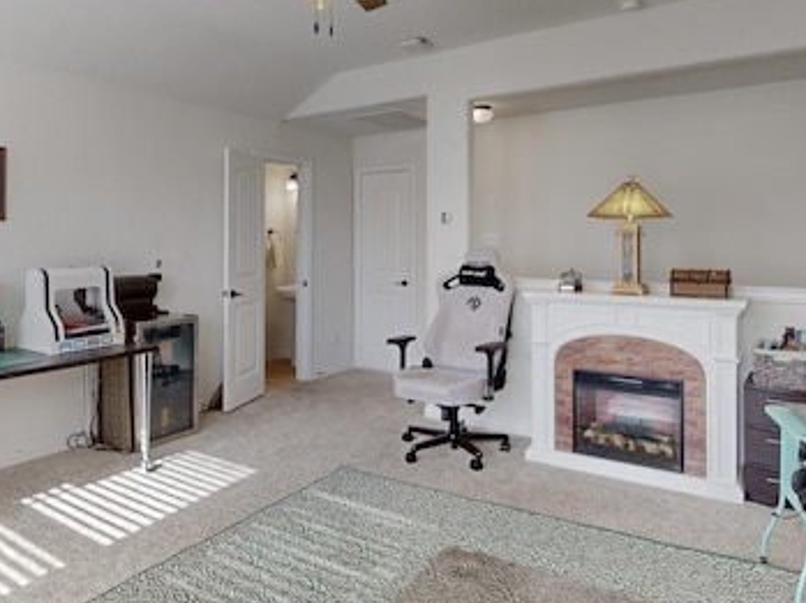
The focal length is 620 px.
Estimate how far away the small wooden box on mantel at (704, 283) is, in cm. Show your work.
Edge pixels: (668, 283), (732, 284)
Real size ≈ 35.3 cm
Size in the image = √((732 − 668)² + (284 − 283)²) = 64 px
Depth = focal length × real size / size in the image = 620 × 35.3 / 64 = 342.0 cm
